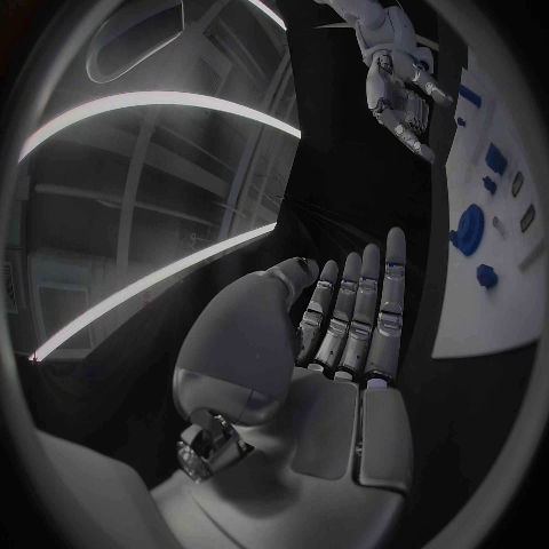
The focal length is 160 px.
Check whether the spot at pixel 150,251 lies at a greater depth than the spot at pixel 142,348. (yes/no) yes
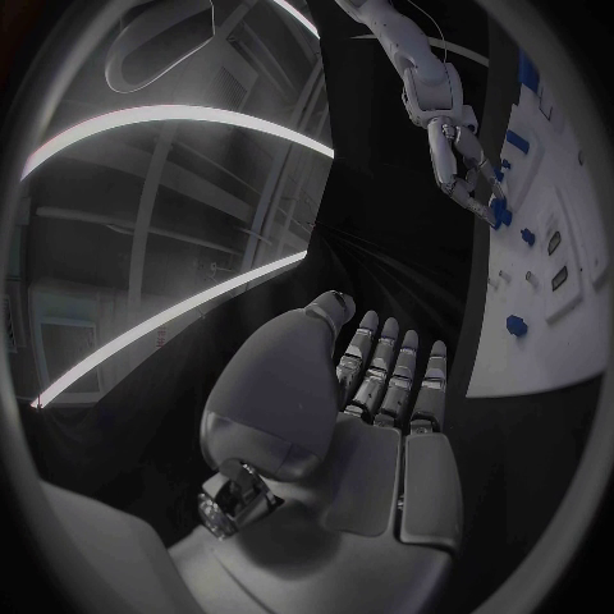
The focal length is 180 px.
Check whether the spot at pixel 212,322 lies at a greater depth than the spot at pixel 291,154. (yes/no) no
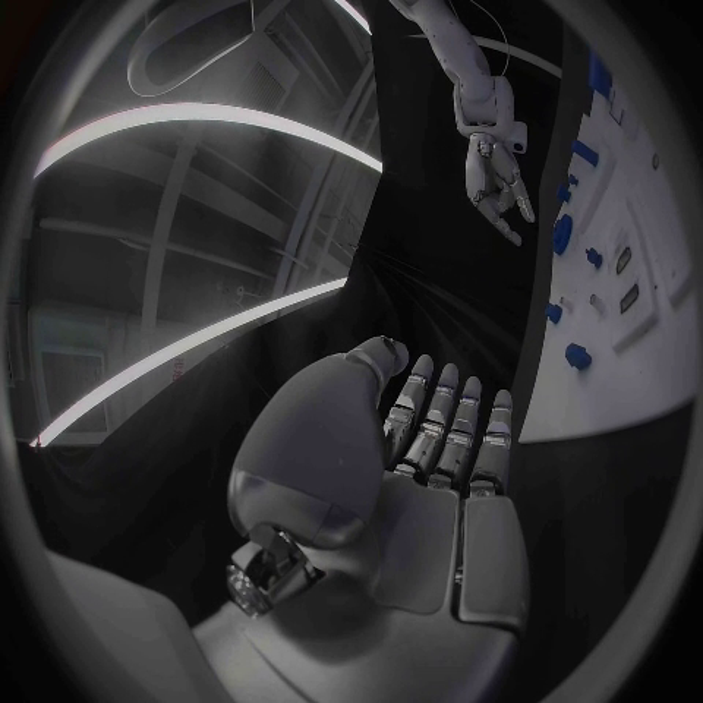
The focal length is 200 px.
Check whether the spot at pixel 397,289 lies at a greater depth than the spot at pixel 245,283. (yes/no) no
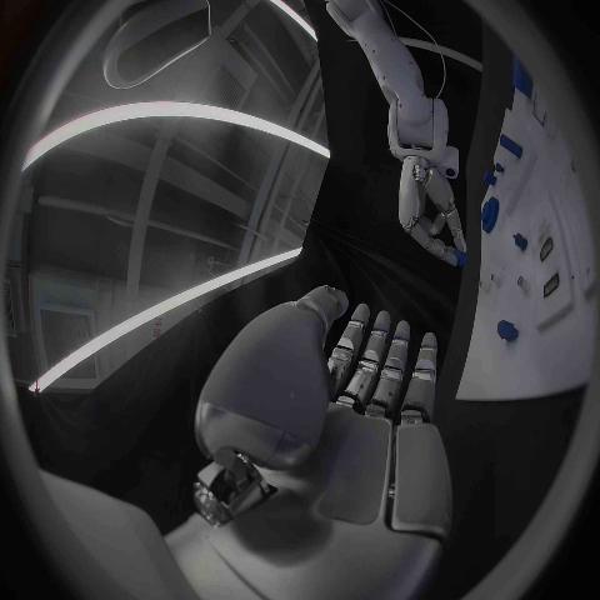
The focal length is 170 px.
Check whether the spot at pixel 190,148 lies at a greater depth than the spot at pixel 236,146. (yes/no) no
